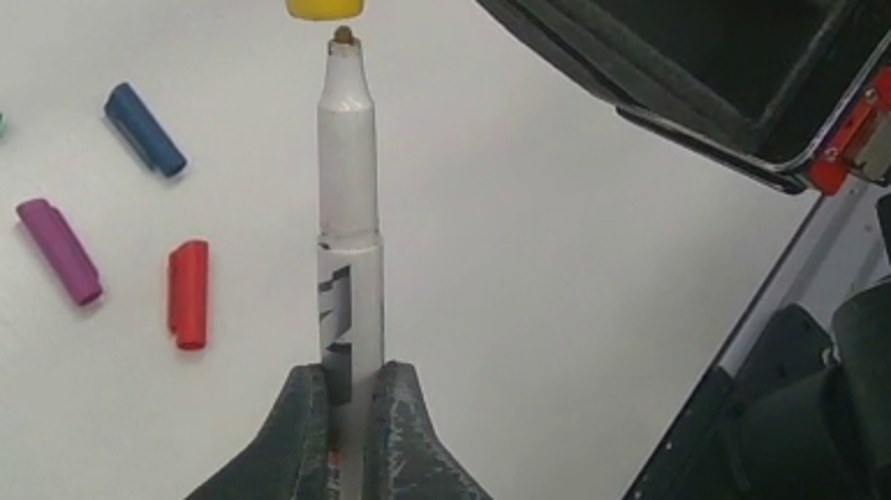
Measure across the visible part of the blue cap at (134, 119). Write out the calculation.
Real size ≈ 4.3 cm
Endpoints: (111, 90), (177, 174)
Apparent size = √((177 - 111)² + (174 - 90)²) = 107 px
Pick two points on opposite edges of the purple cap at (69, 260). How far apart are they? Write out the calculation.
Real size ≈ 4.3 cm
Endpoints: (30, 200), (94, 299)
Apparent size = √((94 - 30)² + (299 - 200)²) = 118 px
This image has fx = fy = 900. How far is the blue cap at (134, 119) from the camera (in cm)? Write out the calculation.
Distance = focal length · real size / apparent size = 900 · 4.3 / 107 = 36.2 cm
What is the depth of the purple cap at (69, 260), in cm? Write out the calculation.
Distance = focal length · real size / apparent size = 900 · 4.3 / 118 = 32.8 cm
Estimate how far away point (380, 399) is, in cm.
12.4
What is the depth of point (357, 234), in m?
0.132
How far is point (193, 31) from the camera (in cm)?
40.1
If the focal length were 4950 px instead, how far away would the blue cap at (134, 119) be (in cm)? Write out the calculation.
Distance = focal length · real size / apparent size = 4950 · 4.3 / 107 = 198.9 cm
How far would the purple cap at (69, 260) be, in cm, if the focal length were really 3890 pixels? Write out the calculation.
Distance = focal length · real size / apparent size = 3890 · 4.3 / 118 = 141.8 cm
